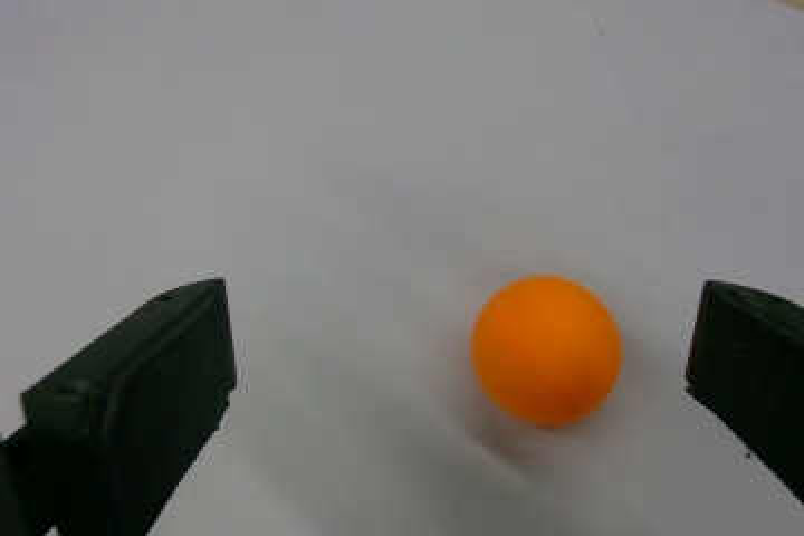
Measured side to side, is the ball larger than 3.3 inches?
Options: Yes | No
No
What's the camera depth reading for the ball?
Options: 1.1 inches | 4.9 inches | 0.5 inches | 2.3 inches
4.9 inches
